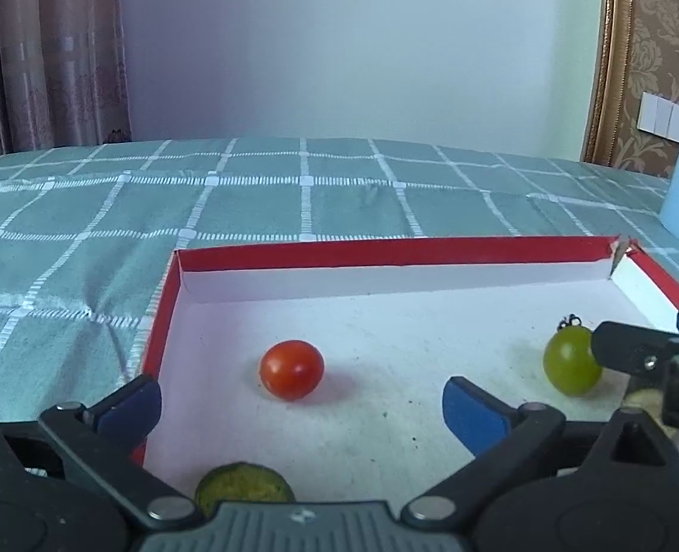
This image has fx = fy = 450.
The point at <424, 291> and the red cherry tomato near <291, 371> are twelve centimetres apart.
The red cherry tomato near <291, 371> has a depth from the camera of eighteen centimetres.
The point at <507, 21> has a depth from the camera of eighty-six centimetres.
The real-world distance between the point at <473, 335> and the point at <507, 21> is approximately ninety-four centimetres.
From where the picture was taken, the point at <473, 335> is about twenty-four centimetres away.
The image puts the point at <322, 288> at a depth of twenty-six centimetres.
